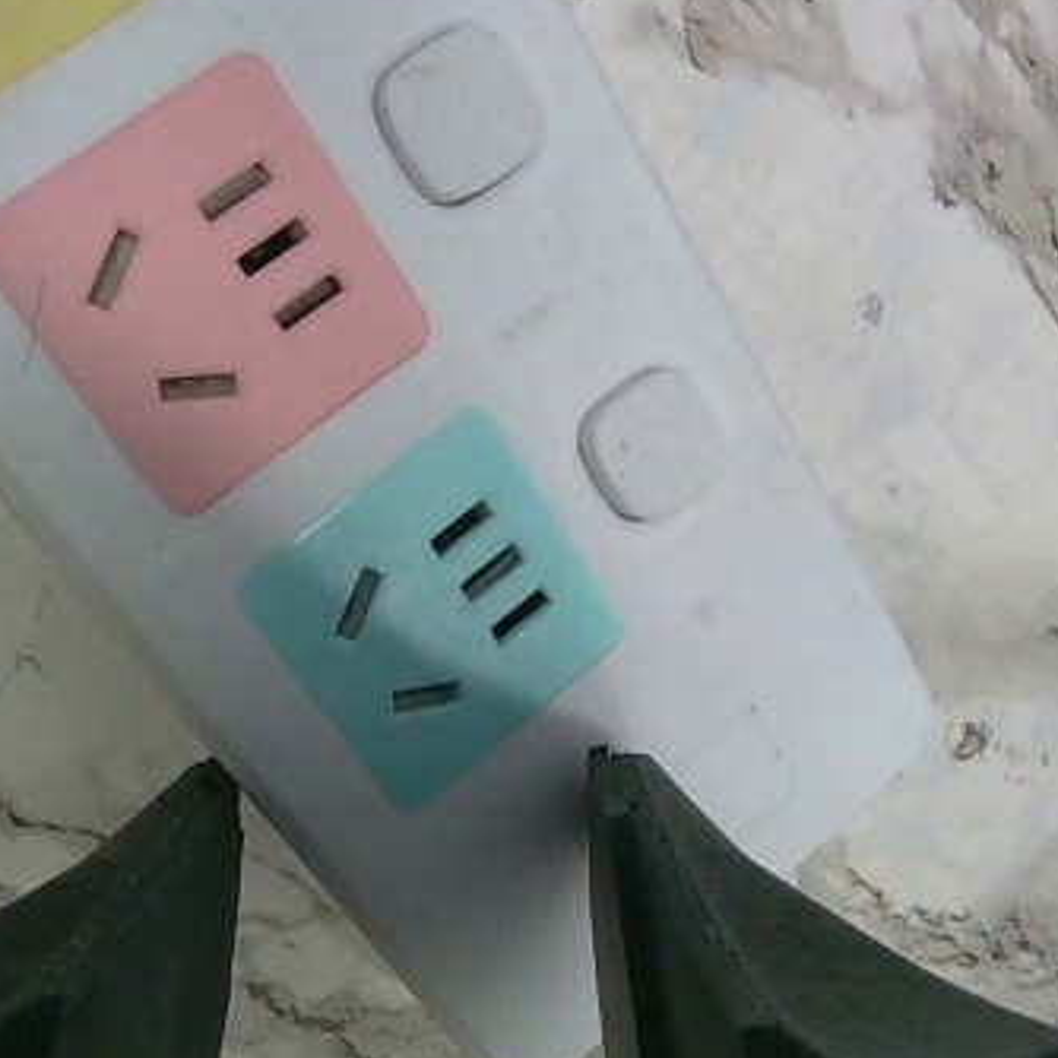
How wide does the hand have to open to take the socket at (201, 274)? 3 centimeters
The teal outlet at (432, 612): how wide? 3 centimeters
